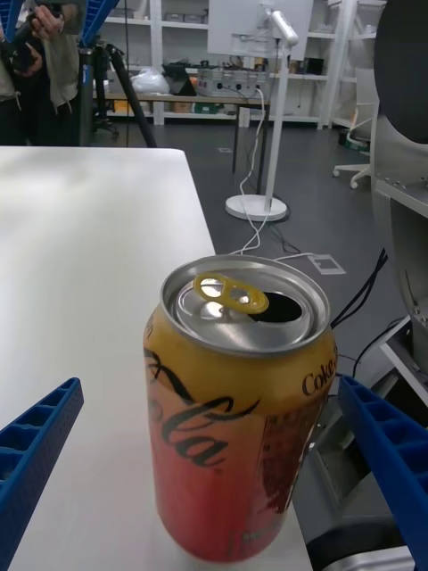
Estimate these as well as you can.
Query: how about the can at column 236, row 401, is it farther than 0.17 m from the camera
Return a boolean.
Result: False
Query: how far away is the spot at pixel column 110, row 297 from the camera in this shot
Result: 0.333 m.
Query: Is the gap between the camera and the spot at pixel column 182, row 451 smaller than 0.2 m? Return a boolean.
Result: True
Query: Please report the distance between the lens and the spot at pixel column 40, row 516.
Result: 0.171 m.
